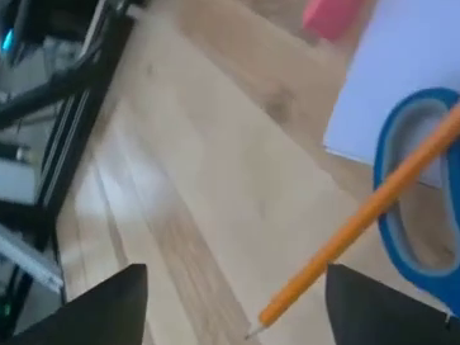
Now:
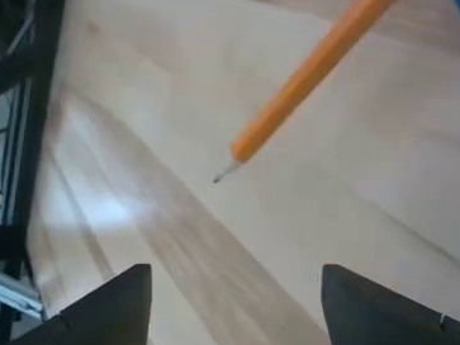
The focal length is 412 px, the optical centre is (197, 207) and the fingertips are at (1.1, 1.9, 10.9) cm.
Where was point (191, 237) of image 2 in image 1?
[185, 244]
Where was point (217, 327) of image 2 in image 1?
[201, 334]
